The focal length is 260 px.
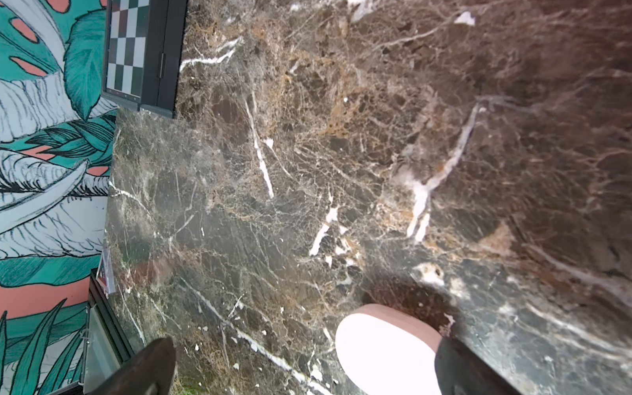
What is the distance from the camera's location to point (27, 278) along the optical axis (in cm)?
43.1

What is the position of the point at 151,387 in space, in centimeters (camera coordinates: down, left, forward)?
(5.4, 5.0, 7.6)

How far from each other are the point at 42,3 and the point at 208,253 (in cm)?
40.6

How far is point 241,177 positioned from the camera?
9.29 inches

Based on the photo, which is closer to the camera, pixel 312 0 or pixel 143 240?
pixel 312 0

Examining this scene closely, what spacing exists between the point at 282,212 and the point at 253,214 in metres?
0.035

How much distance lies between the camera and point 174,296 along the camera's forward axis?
31.0 centimetres

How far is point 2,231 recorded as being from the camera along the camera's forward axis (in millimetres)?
386

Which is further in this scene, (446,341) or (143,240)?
(143,240)

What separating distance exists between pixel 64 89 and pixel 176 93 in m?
0.245

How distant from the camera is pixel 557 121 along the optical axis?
0.385 ft

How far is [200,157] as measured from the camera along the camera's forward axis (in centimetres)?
27.5

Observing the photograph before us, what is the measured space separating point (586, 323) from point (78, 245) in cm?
67.0

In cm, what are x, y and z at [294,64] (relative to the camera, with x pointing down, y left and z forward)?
(-9.2, 1.7, 19.9)

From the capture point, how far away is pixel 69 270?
477 millimetres

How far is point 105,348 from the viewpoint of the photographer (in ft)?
1.505

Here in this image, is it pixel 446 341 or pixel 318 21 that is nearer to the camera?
pixel 446 341

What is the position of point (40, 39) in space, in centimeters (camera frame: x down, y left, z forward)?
(-20.8, 38.6, 35.4)

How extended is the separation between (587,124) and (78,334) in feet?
2.640

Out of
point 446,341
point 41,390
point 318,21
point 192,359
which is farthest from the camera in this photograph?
point 41,390

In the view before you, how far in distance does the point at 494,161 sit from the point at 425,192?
0.033m

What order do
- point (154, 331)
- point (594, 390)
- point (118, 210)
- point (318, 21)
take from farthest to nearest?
1. point (118, 210)
2. point (154, 331)
3. point (318, 21)
4. point (594, 390)

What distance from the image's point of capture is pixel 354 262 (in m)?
0.172
